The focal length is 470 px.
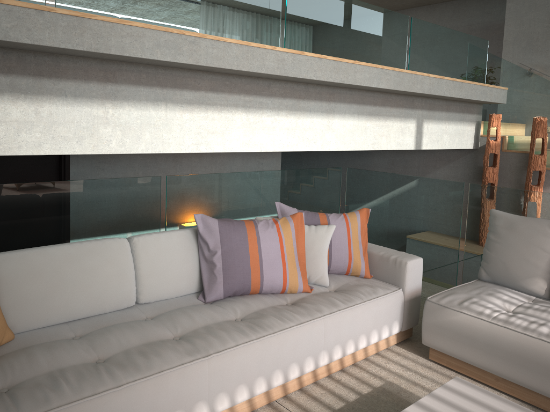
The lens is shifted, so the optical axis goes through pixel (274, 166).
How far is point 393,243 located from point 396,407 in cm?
239

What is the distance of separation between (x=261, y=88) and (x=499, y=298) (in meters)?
2.20

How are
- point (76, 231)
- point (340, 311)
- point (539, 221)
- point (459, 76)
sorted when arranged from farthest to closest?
point (459, 76)
point (76, 231)
point (539, 221)
point (340, 311)

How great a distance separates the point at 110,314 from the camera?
2.51 meters

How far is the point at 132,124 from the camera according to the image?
3022 mm

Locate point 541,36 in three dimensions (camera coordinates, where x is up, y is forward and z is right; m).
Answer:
(1.86, 6.81, 3.83)

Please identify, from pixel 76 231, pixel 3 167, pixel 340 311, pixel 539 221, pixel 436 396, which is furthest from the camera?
pixel 3 167

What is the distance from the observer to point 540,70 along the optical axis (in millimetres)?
6835

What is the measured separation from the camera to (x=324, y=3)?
3.92 metres

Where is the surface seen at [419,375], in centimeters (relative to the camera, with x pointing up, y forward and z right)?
(-122, 277, 84)

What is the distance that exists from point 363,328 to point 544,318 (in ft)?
3.30

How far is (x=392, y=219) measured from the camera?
4.72 m

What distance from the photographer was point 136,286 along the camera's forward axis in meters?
2.64

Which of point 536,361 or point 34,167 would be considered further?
point 34,167

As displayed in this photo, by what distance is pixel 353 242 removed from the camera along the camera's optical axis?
10.6 feet

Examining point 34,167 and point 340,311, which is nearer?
point 340,311

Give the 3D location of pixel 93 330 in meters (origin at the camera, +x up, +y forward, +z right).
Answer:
(-0.81, 2.34, -0.89)

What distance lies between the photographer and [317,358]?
256cm

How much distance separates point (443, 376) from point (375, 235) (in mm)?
2182

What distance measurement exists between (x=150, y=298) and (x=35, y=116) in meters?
1.20

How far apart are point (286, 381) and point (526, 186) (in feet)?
14.1

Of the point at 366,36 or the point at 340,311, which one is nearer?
the point at 340,311

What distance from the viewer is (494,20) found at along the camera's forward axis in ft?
32.6
